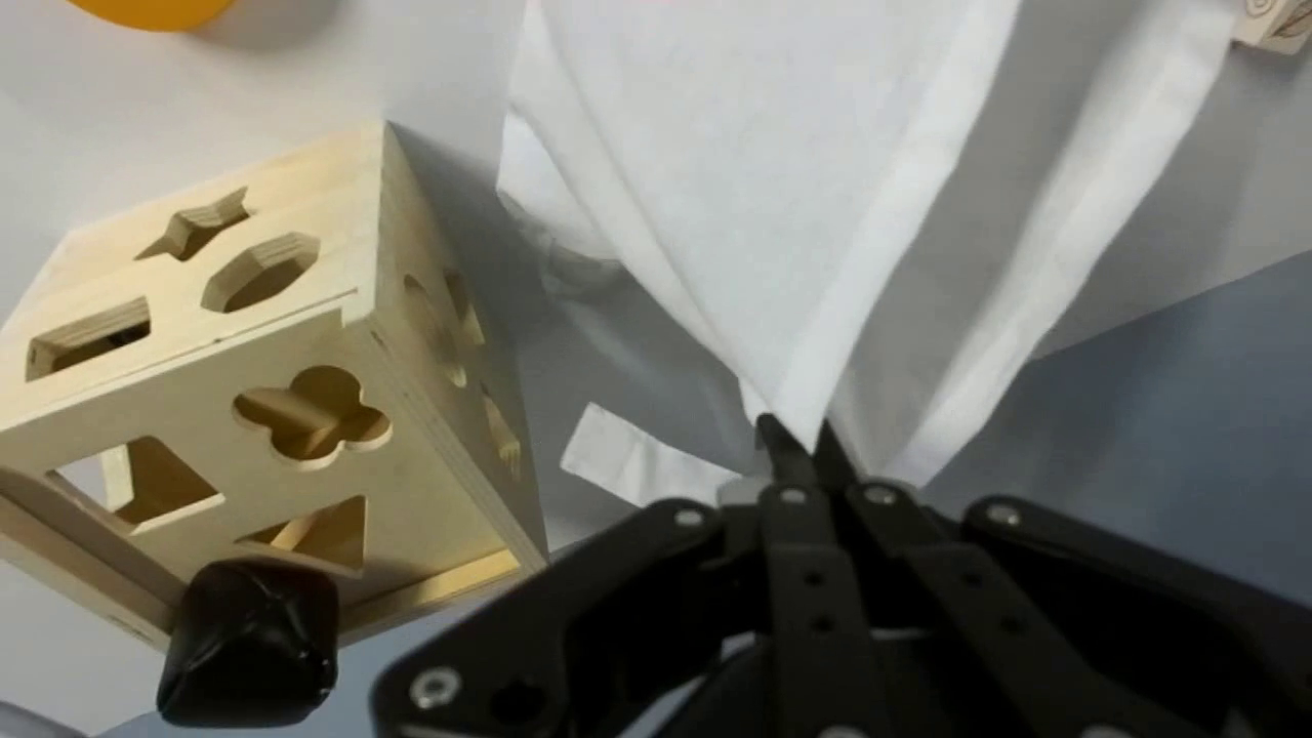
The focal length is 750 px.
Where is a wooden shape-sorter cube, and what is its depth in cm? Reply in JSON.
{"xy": [252, 346], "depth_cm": 21.5}
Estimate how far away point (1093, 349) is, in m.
0.487
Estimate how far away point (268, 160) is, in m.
0.311
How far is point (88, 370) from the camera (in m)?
0.224
